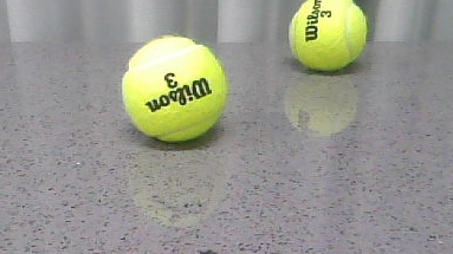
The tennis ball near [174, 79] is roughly 6.4 centimeters across.
